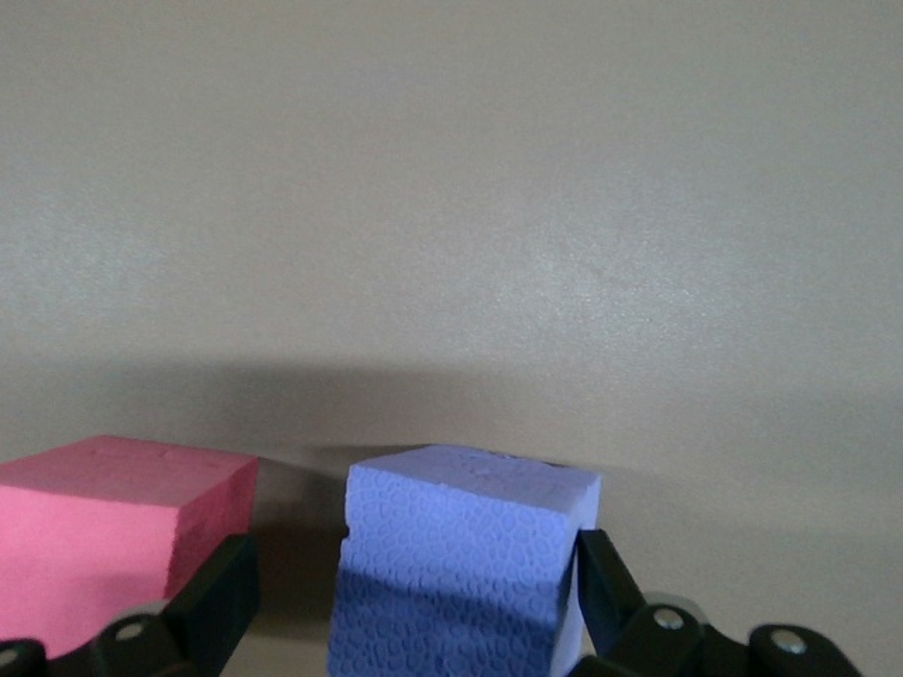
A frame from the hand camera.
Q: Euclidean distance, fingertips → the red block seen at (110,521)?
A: Something like 3.2 inches.
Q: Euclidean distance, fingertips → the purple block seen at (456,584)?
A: Something like 1.2 inches.
